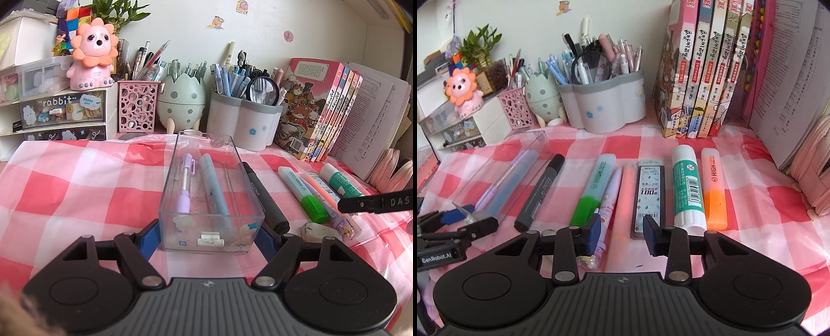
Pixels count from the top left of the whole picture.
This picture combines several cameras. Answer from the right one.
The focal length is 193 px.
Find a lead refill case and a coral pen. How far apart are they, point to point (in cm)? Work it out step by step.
Lead refill case: pixel (649, 191), depth: about 20.6 cm
Coral pen: pixel (627, 191), depth: about 20.3 cm
Difference in the image plane: about 2.4 cm
Depth difference = 20.6 - 20.3 = 0.3 cm
Distance = sqrt(difference in the image plane^2 + depth difference^2) = sqrt(2.4^2 + 0.3^2) = 2.4 cm
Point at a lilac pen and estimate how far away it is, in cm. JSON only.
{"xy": [609, 197], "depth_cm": 19.9}
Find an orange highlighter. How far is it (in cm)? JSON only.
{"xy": [715, 191], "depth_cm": 18.4}
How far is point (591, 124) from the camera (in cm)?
30.2
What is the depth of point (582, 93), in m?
0.265
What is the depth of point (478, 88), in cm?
31.1
